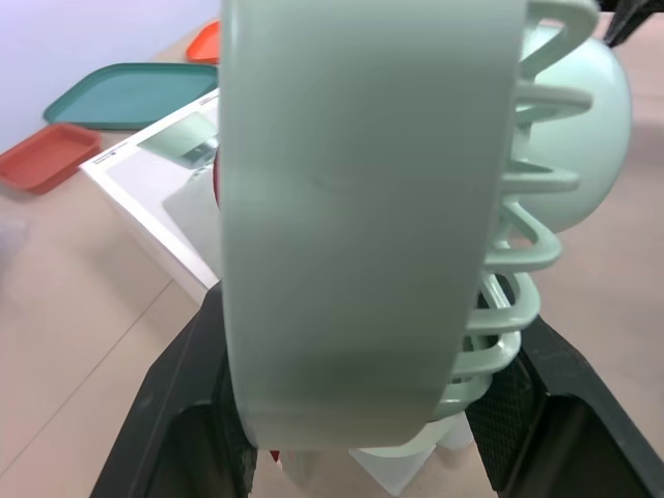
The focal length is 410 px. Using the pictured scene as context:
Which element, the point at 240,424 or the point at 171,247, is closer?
the point at 240,424

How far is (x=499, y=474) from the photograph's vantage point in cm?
6.8

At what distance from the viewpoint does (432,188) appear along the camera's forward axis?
0.188 feet

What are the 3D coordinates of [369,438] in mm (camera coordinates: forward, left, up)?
(69, -6, -33)

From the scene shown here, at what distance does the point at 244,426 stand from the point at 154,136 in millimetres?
337

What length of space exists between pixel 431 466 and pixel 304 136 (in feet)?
0.727

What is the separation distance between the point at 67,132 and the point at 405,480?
0.564 metres

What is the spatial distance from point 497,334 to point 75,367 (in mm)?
329

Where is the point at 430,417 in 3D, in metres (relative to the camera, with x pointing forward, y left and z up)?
(0.065, -0.016, -0.028)

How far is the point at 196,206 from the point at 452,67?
25.2 centimetres

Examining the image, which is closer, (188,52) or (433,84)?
(433,84)

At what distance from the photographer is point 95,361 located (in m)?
0.300

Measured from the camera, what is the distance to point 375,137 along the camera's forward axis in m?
0.055

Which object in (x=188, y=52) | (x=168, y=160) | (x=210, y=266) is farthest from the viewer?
(x=188, y=52)

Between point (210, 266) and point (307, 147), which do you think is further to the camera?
point (210, 266)

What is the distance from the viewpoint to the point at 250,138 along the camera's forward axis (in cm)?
5.5

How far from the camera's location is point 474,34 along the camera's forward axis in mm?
53

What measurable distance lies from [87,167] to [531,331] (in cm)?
36.5

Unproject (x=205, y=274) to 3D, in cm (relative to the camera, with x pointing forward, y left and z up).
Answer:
(23.4, 7.2, -1.6)

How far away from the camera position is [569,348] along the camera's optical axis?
0.065 m

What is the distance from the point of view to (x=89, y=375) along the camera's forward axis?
0.293 m

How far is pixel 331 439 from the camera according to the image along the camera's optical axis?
0.225 ft

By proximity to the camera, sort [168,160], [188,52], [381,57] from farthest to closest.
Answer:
[188,52], [168,160], [381,57]
